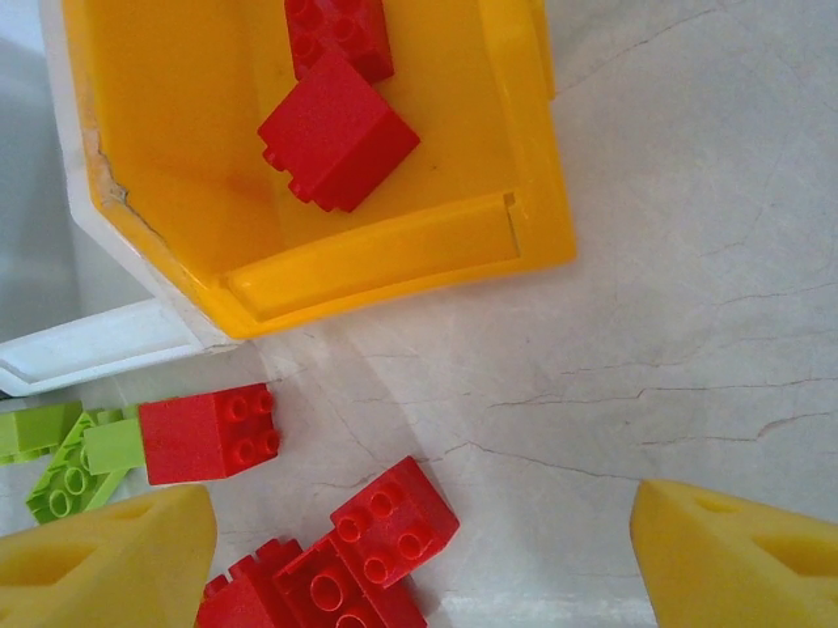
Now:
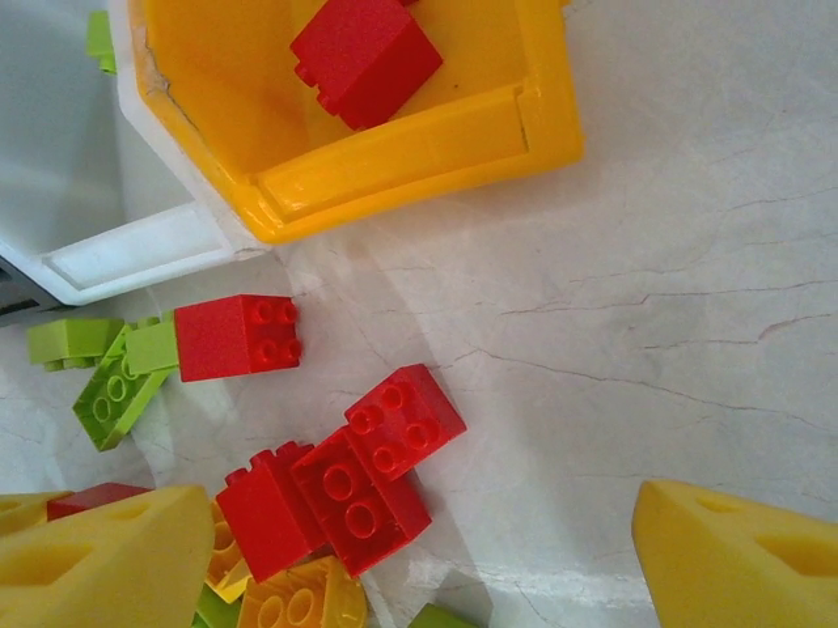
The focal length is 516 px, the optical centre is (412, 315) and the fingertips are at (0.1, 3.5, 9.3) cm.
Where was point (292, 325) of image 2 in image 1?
[268, 415]
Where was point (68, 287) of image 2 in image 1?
[16, 380]
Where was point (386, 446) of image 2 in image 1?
[378, 556]
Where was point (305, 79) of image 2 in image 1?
[274, 164]
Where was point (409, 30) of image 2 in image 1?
[385, 119]
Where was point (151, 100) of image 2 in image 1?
[107, 209]
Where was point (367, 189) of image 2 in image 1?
[347, 289]
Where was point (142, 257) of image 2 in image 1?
[99, 351]
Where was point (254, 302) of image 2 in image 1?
[227, 399]
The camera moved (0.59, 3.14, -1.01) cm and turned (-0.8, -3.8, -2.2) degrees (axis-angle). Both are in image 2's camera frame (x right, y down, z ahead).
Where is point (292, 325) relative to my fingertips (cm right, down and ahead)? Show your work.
In image 1: (268, 415)
Lens distortion: small
With the camera's turn undone = (268, 415) rotated by (0.8, 3.8, 2.2) degrees = (301, 401)
Disparity in y = 401 − 325 = 76 px
Pixels from centre = 401 − 315 = 86 px
Depth = (focal length × move down − pixels from centre × move ahead) / disparity = (516 × 3.14 − 86 × (-1.01)) / 76 = (1620.24 − (-86.86)) / 76 = 1707.1 / 76 = 22.5 cm
Right of the camera = (x − centre x) × depth / focal length = (292 − 412) × 22.5 / 516 = -5.2 cm
Down from the camera = (y − centre y) × depth / focal length = (325 − 315) × 22.5 / 516 = 0.4 cm
From the fingertips = (right, down, depth) − fingertips = (-5.2, 0.4, 22.5) − (0.1, 3.5, 9.3) = (-5.3, -3.1, 13.2) cm
If I closed now, would that point be between the fingertips? no
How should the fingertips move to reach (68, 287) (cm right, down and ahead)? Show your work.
In image 1: (16, 380)
Lens distortion: small
With the camera's turn undone = (16, 380) rotated by (0.8, 3.8, 2.2) degrees = (66, 356)
Disparity in y = 356 − 287 = 69 px
Pixels from centre = 356 − 315 = 41 px
Depth = (focal length × move down − pixels from centre × move ahead) / disparity = (516 × 3.14 − 41 × (-1.01)) / 69 = (1620.24 − (-41.41)) / 69 = 1661.65 / 69 = 24.1 cm
Right of the camera ≈ -16.3 cm
Down from the camera ≈ -1.4 cm
From the fingertips = (right, down, depth) − fingertips = (-16.3, -1.4, 24.1) − (0.1, 3.5, 9.3) = (-16.4, -4.9, 14.8) cm
If I closed now, would that point be between the fingertips? no
